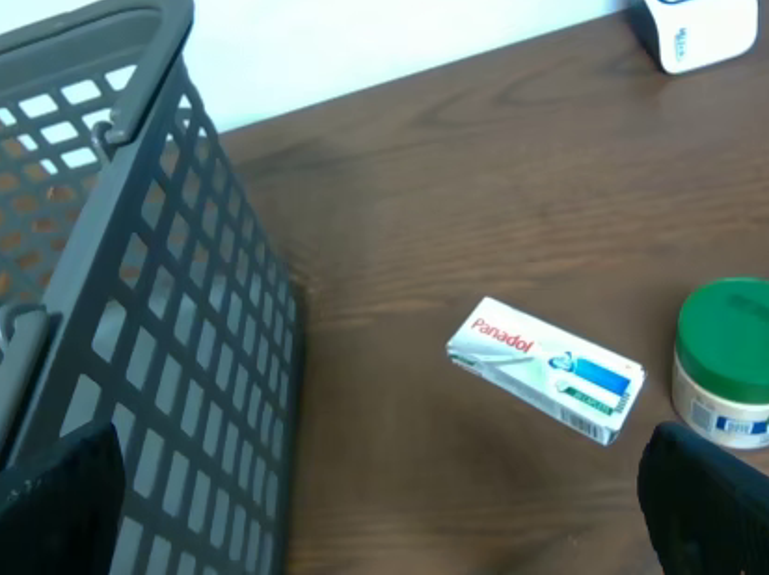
- Starting from the centre of the picture, which direction leads toward the white Panadol box at (550, 367), left or right?
- Right
- With x increasing rightward, is the step dx from the image centre to the green-lidded jar at (747, 332) positive?
- Yes
